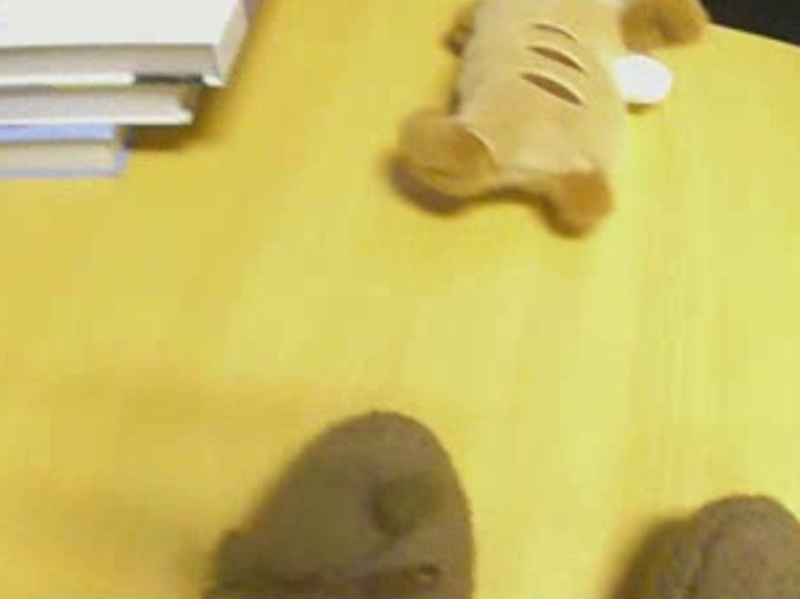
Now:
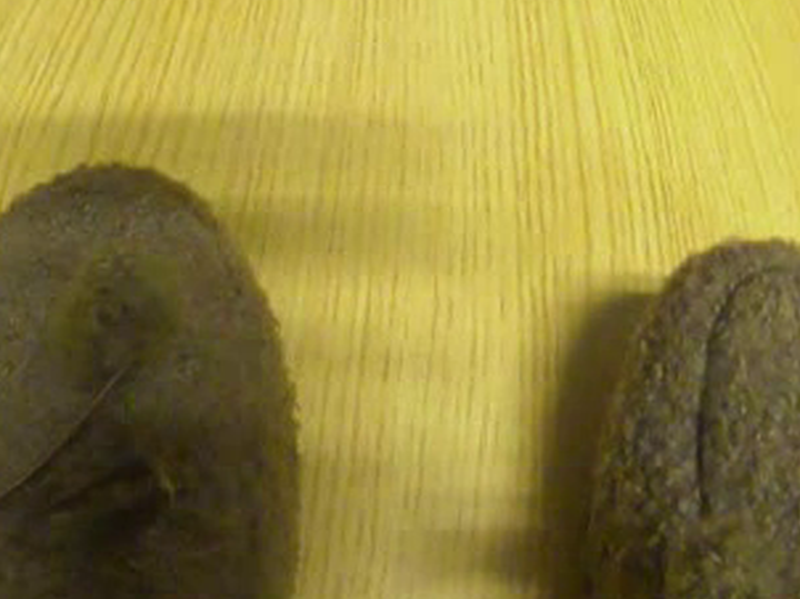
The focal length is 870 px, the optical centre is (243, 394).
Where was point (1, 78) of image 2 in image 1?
[303, 321]
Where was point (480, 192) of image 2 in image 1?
[598, 442]
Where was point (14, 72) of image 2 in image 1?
[313, 319]
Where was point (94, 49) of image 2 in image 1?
[367, 311]
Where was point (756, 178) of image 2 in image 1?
[779, 441]
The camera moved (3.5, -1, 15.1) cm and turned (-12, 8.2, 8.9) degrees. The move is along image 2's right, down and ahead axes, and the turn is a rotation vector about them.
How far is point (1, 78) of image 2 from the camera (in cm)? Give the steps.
Match in image 1: (303, 321)
Lens distortion: too large to triangulate
Depth by eye ~ 26.1 cm
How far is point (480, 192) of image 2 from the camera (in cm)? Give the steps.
Match in image 1: (598, 442)
Lens distortion: too large to triangulate
Depth by eye ~ 23.0 cm
